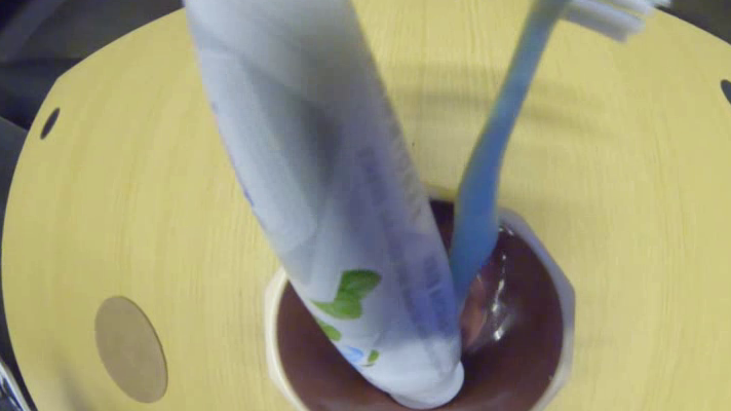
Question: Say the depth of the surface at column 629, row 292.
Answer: 14 cm.

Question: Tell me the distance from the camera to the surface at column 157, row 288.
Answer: 20 cm.

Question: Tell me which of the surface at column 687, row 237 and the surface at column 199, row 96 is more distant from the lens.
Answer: The surface at column 199, row 96.

